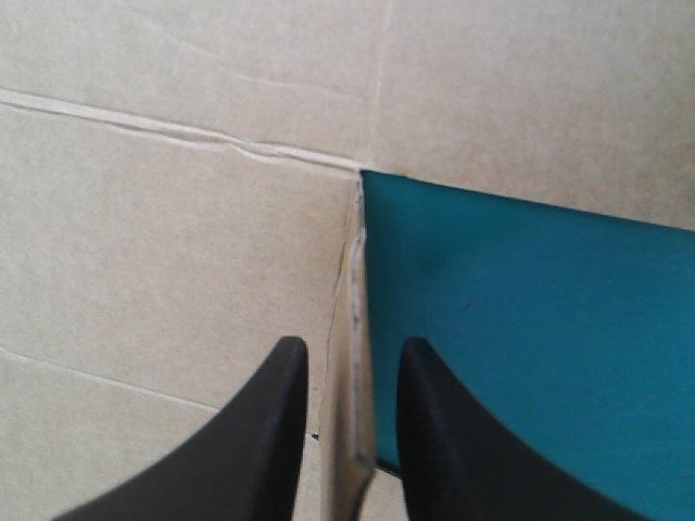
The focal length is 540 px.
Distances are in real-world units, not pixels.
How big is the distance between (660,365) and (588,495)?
0.101 meters

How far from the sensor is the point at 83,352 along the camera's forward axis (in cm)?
19.8

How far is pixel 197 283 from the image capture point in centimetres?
17.2

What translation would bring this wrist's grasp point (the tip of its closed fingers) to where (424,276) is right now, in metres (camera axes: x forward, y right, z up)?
(0.029, 0.021, 0.021)

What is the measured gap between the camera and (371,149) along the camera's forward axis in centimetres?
13.7

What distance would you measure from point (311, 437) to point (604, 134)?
138 mm

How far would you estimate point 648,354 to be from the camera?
0.485ft

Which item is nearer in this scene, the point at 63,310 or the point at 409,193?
the point at 409,193

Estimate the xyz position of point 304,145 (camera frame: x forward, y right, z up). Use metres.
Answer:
(0.141, -0.011, 0.024)

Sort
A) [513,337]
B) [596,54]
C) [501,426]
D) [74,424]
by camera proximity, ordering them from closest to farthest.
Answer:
[501,426] → [596,54] → [513,337] → [74,424]

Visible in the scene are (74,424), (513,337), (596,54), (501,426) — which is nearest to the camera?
(501,426)

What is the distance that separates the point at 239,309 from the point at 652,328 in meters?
0.119

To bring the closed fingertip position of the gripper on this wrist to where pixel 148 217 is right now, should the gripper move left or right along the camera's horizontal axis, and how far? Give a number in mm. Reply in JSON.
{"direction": "left", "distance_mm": 61}

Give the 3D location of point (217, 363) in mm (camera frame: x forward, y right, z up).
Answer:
(186, -44, -44)

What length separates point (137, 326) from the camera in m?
0.186

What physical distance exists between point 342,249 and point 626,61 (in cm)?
8.3

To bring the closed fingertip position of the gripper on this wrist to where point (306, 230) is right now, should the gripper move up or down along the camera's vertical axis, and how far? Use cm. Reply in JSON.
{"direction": "up", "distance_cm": 3.3}

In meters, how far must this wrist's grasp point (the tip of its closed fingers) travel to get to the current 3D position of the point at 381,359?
0.049

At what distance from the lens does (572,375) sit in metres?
0.156

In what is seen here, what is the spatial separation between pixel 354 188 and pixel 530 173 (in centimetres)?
4.4

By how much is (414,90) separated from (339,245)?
0.049m

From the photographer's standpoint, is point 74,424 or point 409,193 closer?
point 409,193

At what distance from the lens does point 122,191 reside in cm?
16.1

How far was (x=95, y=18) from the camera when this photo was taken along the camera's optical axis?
0.138 m

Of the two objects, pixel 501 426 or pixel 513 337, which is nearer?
pixel 501 426

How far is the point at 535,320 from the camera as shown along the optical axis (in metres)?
0.151

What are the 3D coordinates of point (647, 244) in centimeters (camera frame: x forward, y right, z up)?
(13.4, 7.5, -0.2)
